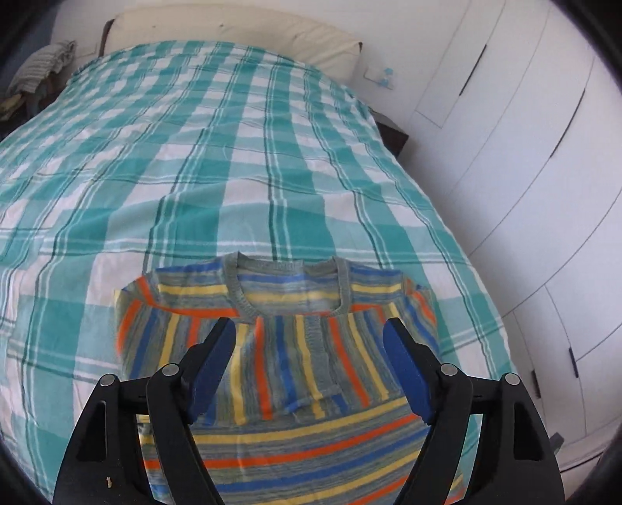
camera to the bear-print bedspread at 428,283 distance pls not in this picture
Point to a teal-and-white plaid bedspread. 240,163
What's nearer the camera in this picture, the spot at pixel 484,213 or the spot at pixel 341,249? the spot at pixel 341,249
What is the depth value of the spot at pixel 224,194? approximately 0.362m
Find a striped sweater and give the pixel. 294,373
